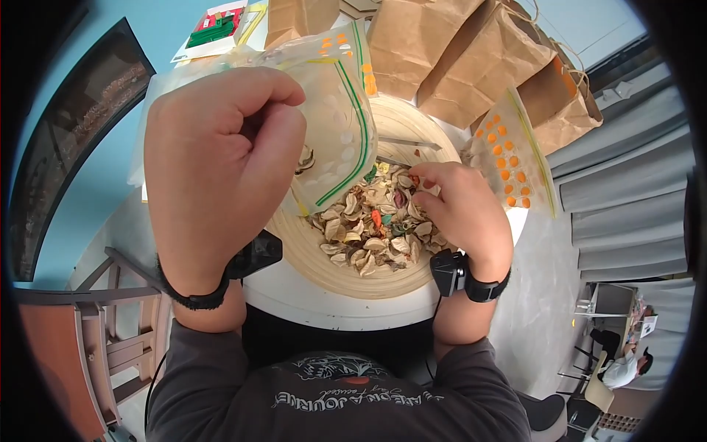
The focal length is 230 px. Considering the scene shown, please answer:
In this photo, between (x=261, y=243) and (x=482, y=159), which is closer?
(x=261, y=243)

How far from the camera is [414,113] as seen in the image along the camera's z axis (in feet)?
1.045

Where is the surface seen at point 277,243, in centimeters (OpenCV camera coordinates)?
(-6.1, 1.6, 17.0)

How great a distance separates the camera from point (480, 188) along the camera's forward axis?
19.7cm

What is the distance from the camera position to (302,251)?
26.3cm

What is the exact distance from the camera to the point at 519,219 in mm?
400

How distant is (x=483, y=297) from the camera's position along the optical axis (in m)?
0.220

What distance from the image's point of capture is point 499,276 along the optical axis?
0.202m

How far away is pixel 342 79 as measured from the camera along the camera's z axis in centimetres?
17.5

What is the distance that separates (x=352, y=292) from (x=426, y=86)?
0.356m

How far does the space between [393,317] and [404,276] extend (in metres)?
0.077

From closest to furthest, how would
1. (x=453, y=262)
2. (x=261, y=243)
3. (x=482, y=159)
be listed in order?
1. (x=261, y=243)
2. (x=453, y=262)
3. (x=482, y=159)

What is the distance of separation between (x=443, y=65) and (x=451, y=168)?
199 millimetres

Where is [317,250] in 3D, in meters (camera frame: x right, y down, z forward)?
(-0.046, 0.032, 0.272)

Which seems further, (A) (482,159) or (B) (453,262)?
(A) (482,159)

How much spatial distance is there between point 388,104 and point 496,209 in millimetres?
228

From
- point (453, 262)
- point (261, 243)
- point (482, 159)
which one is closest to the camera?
point (261, 243)

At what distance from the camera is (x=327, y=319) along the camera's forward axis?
0.974 feet

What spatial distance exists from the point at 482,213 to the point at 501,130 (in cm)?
15.2

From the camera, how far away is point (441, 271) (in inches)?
9.25

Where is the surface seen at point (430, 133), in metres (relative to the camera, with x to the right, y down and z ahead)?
(0.118, -0.143, 0.323)

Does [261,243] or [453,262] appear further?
[453,262]

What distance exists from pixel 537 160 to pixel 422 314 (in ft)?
0.911
